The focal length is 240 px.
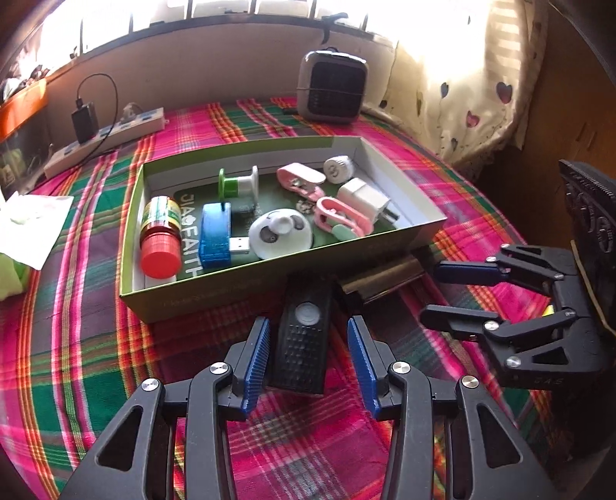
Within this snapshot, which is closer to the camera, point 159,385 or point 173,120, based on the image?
point 159,385

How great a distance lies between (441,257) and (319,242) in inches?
4.62

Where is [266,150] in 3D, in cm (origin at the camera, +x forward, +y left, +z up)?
(22.0, 4.1, 11.2)

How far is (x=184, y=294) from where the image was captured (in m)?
0.11

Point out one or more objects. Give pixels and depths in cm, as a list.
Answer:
- small white cap [338,168]: 21.9 cm
- blue USB stick [216,235]: 15.2 cm
- red-capped bottle [161,237]: 12.7 cm
- green box [270,275]: 13.3 cm
- white charger [364,200]: 19.3 cm
- dark metallic bar [381,279]: 16.0 cm

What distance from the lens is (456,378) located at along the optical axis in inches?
4.97

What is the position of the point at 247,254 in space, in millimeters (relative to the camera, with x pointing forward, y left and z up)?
(163, 42, 5)

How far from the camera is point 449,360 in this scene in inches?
5.34

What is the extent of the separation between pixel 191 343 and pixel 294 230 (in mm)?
99

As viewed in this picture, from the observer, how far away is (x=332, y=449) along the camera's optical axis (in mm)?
97

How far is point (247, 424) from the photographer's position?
10.1 cm

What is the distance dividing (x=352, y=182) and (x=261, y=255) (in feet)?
0.36

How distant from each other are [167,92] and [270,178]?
42.0 cm

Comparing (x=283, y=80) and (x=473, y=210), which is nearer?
(x=473, y=210)

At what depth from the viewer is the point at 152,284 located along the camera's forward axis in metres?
0.14

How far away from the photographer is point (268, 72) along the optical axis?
1.351ft

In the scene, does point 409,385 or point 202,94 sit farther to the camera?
point 202,94

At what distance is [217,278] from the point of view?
0.12 meters
